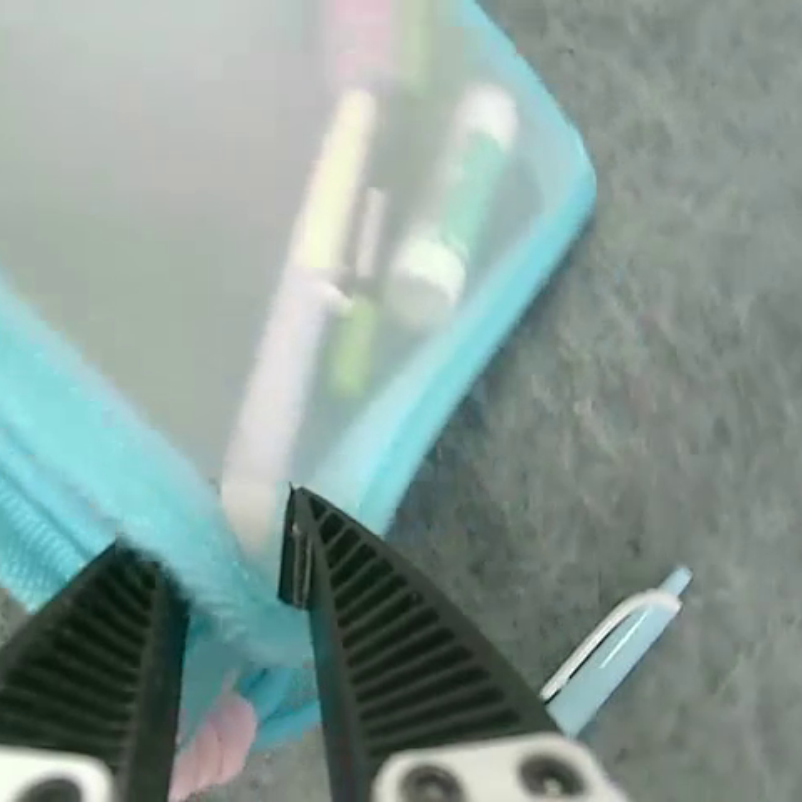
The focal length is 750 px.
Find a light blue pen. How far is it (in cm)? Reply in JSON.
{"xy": [612, 642], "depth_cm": 22.1}
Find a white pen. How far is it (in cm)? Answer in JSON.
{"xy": [306, 319], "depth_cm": 20.4}
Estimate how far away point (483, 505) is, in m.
0.219
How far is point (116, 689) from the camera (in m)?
0.090
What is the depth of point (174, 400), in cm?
19.1
